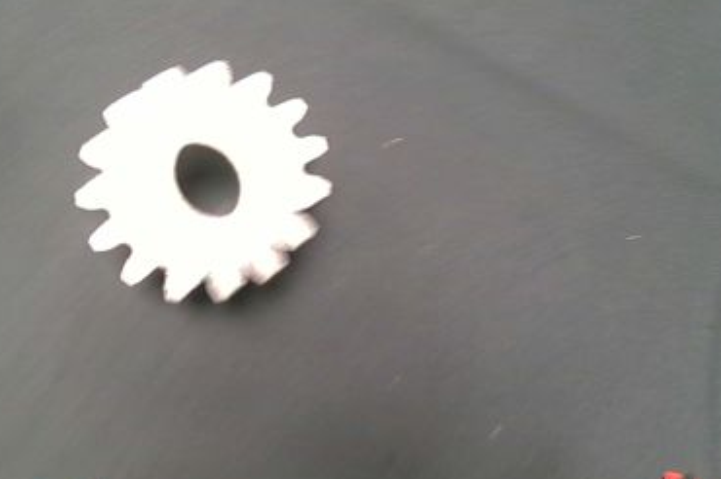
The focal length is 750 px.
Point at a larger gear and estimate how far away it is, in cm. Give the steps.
Position in the image: (178, 111)
Edges: (124, 97), (283, 266)
Size in the image = √((283 − 124)² + (266 − 97)²) = 232 px
Physical size ≈ 4.4 cm
Distance from the camera = focal length × physical size ÷ size in the image = 750 × 4.4 ÷ 232 = 14.2 cm
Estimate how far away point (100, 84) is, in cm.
16.1
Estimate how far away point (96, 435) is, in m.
0.161
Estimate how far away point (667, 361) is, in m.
0.181
